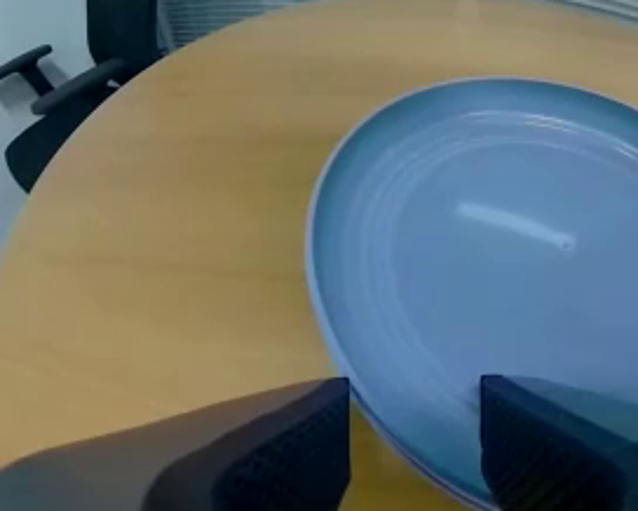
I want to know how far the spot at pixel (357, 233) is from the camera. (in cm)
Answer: around 14.1 cm
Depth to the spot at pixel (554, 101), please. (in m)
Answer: around 0.154 m
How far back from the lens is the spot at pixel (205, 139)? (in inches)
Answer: around 12.1 in
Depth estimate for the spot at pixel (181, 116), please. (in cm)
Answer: around 34.4 cm
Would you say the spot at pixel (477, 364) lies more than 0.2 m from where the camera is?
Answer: no
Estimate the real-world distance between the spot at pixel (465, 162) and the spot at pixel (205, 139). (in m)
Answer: around 0.237 m
